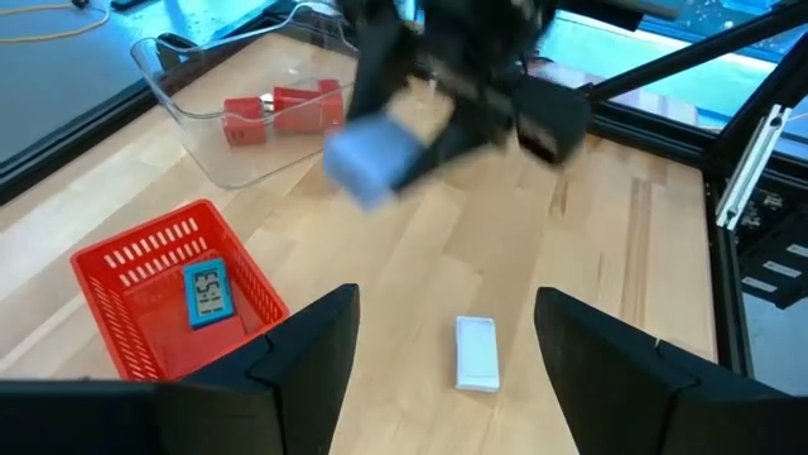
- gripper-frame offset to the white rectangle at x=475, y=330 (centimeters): 4.9 to the right, 15.2 down and 21.7 forward
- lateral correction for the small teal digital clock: left
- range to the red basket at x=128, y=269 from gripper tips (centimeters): 35.6
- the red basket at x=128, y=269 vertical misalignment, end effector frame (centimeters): 9.8 down
